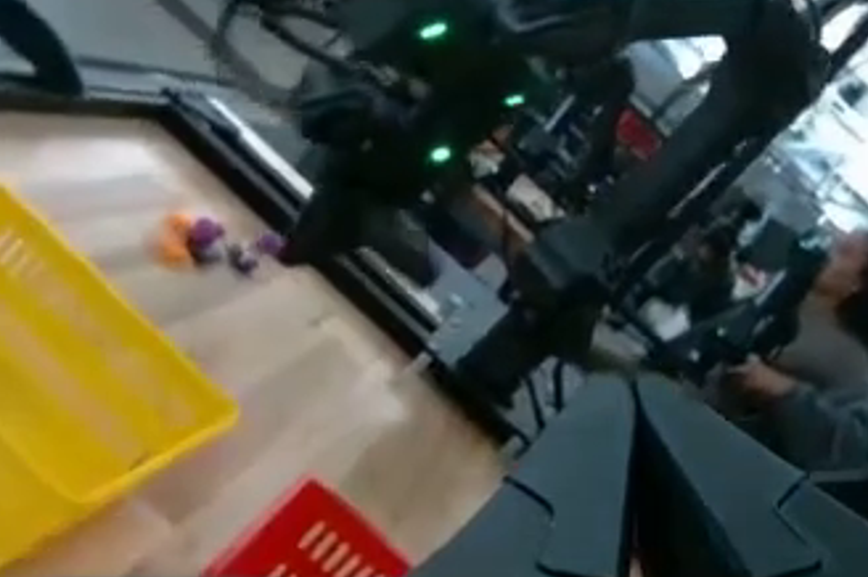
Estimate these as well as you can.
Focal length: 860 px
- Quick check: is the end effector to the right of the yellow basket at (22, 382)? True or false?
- True.
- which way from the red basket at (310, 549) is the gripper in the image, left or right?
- Right.
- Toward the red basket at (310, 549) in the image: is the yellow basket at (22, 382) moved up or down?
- Down.
